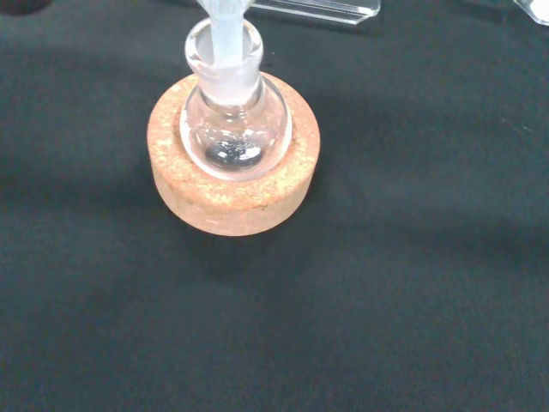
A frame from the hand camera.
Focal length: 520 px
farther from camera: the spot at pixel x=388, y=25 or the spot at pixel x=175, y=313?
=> That's the spot at pixel x=388, y=25.
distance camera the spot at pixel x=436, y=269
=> That's 25.2 centimeters.
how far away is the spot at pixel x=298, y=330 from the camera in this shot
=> Its depth is about 23.0 centimeters.
